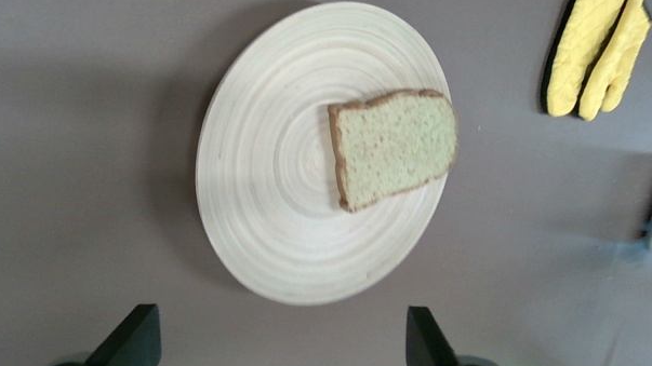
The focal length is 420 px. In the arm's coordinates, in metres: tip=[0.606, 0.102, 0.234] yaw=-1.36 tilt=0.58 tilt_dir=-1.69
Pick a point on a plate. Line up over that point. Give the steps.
Plate: pixel (268, 168)
Spot straight below the gripper: (149, 186)
Gap right in the picture ≈ 0.110 m
Gap up in the picture ≈ 0.001 m
Picture right, in the arm's axes = (cos(yaw), sin(yaw)) = (cos(-1.36), sin(-1.36)) = (0.209, -0.978)
Picture up, in the arm's axes = (-sin(yaw), cos(yaw)) = (0.978, 0.209)
Move = gap right * picture right + gap up * picture up = 0.110 * (0.209, -0.978) + 0.001 * (0.978, 0.209) = (0.024, -0.107) m
Target = tip + move = (0.606, 0.102) + (0.024, -0.107) = (0.630, -0.005) m
Length of the move = sqrt(0.024^2 + (-0.107)^2) = 0.110 m
Lined up before moving (within 0.02 m)? 0.110 >= 0.02, so no
